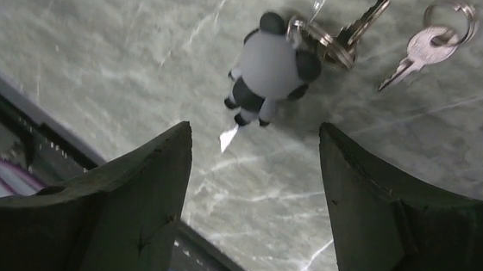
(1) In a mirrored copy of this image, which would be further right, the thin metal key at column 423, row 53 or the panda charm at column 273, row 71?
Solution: the panda charm
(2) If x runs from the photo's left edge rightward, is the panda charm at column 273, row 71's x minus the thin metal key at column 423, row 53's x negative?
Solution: yes
